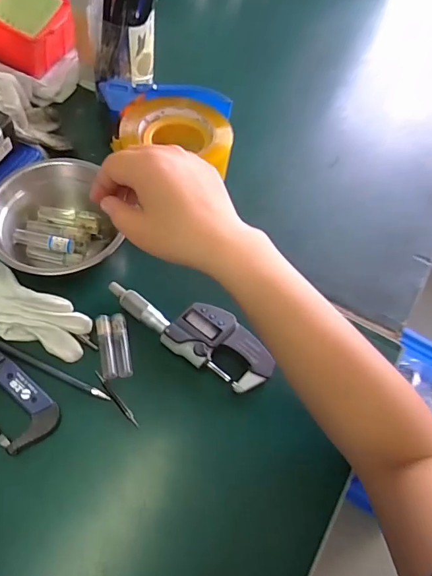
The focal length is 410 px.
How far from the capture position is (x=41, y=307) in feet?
1.139

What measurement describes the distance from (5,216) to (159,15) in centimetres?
56.1

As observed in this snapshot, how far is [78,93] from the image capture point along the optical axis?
20.85 inches

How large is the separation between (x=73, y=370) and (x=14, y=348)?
2.26 inches

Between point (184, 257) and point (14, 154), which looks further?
point (14, 154)

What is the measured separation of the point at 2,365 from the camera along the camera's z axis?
322 millimetres

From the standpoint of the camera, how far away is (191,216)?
0.283 m

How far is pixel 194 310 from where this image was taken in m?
0.365

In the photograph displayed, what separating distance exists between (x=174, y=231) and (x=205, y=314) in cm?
10.0

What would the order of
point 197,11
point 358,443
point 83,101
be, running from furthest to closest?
point 197,11
point 83,101
point 358,443

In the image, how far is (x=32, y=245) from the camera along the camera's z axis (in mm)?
389

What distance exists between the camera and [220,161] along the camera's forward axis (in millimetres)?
444

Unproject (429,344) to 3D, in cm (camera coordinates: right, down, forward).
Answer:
(45.8, 13.0, 94.3)

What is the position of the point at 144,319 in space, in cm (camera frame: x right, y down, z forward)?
(-6.5, 2.9, 36.0)

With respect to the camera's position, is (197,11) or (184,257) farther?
(197,11)

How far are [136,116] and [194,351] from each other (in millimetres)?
261

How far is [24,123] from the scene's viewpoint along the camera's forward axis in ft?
1.488

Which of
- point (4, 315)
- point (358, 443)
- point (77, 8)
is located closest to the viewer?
point (358, 443)

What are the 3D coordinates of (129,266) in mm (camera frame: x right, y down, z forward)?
(-93, -20, 440)

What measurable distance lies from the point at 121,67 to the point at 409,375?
718 millimetres

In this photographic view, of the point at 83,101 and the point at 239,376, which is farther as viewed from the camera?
the point at 83,101

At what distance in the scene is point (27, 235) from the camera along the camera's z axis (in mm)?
390

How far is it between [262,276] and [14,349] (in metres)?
0.226
